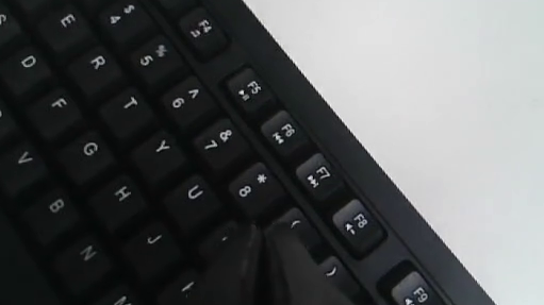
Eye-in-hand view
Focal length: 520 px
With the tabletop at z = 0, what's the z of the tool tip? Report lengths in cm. 6.6 cm
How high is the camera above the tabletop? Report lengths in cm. 19.1 cm
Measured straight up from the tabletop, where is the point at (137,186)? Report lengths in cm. 1.7 cm
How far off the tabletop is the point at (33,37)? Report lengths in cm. 1.6 cm
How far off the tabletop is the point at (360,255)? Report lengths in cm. 2.1 cm
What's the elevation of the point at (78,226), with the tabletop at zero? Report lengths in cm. 1.7 cm
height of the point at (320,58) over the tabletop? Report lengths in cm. 0.0 cm
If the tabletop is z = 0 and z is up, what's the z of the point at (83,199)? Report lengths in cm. 1.7 cm
